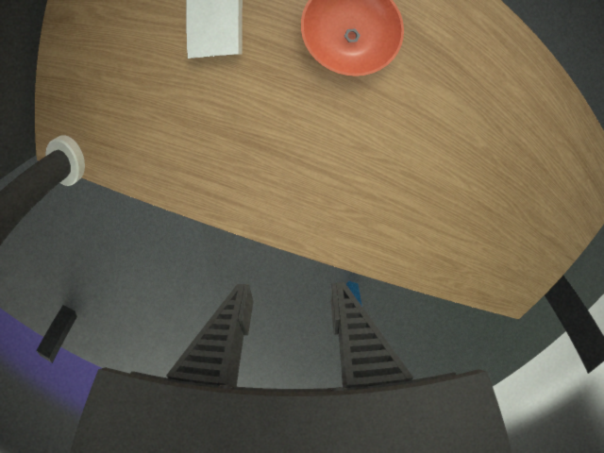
- gripper advance to level with the nut: 0.26 m
- tool tip to the box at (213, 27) along axis: 0.25 m
- the bowl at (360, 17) forward distance from tips along the gripper's pointing direction: 0.27 m
- L/R of the bowl w.r.t. gripper: right
- gripper advance to level with the point at (269, 133): 0.27 m
- gripper advance to level with the point at (396, 179): 0.27 m
- TCP lateral offset to the nut: right by 0.06 m
- the point at (293, 172) forward offset from the jaw tips along the gripper's pointing direction: 0.27 m
